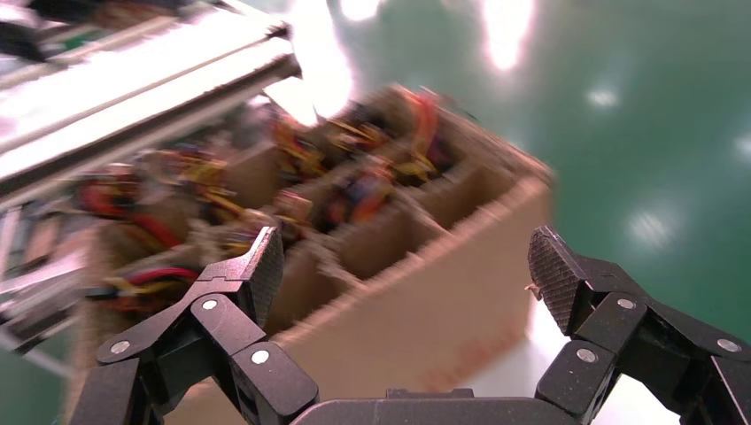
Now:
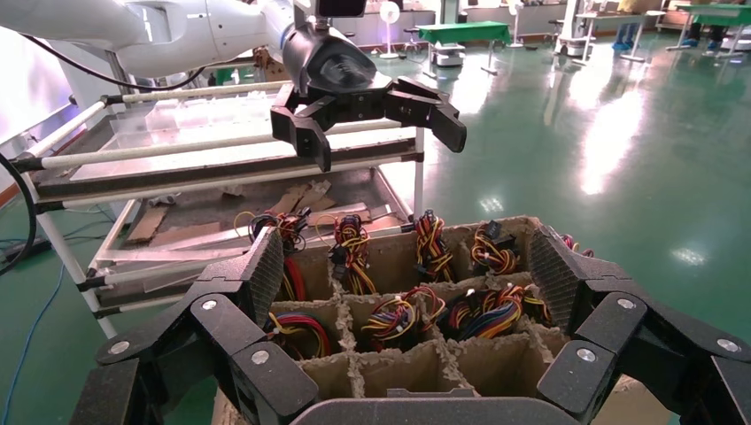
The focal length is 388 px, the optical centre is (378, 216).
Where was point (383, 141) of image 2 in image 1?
[259, 66]
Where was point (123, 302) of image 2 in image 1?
[44, 327]
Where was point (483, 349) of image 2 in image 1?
[363, 234]
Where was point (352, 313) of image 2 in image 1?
[219, 246]
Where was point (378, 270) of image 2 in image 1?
[249, 194]
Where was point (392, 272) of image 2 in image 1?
[266, 191]
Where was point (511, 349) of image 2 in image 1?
[392, 225]
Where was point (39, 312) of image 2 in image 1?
out of view
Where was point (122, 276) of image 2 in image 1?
[30, 301]
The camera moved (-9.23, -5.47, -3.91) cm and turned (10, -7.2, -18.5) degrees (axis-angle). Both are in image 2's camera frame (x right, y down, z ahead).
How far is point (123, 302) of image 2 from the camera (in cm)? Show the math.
In image 1: (44, 327)
Lens distortion: small
With the camera's turn undone = (44, 327) rotated by (-10, 7.2, 18.5) degrees = (83, 287)
Shift in x = 83 - 123 = -40 px
Pixels from centre = 83 - 378 = -295 px
Depth = (focal length · move right - pixels from centre · move ahead) / shift = (388 · (-9.23) - (-295) · (-3.91)) / (-40) = (-3581.24 - 1153.45) / (-40) = -4734.69 / (-40) = 118.4 cm
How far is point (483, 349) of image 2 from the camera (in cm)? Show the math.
In image 1: (363, 234)
Lens distortion: small
With the camera's turn undone = (363, 234) rotated by (-10, 7.2, 18.5) degrees = (395, 304)
Shift in x = 395 - 483 = -88 px
Pixels from centre = 395 - 378 = 17 px
Depth = (focal length · move right - pixels from centre · move ahead) / shift = (388 · (-9.23) - 17 · (-3.91)) / (-88) = (-3581.24 - (-66.47)) / (-88) = -3514.77 / (-88) = 39.9 cm
